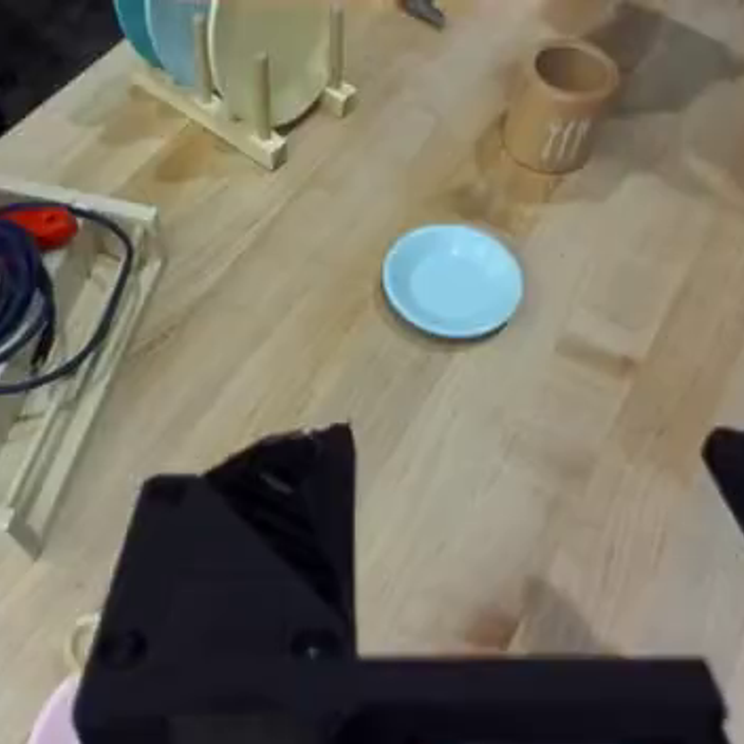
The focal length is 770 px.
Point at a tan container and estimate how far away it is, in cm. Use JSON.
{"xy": [571, 77], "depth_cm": 48.8}
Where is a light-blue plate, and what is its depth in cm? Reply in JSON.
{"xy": [451, 267], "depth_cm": 44.8}
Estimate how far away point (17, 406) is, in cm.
37.2
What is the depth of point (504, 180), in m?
0.492
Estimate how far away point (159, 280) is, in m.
0.434
